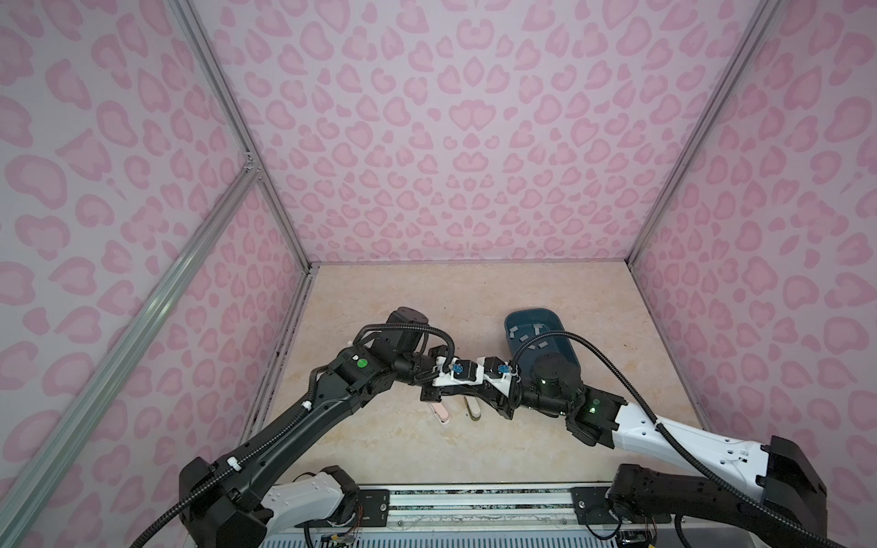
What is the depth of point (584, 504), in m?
0.748
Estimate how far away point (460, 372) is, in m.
0.552
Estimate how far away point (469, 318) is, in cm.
108.0
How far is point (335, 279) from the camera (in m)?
1.199
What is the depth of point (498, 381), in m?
0.596
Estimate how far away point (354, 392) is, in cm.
48.7
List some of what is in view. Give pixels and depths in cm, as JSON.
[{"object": "aluminium base rail", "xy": [597, 508], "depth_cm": 74.4}]
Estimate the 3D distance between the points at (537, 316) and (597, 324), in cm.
20.8
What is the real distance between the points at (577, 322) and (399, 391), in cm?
57.9
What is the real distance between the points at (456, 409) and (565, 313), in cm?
46.7
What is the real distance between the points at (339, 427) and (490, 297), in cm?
59.2
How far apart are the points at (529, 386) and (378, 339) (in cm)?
29.0
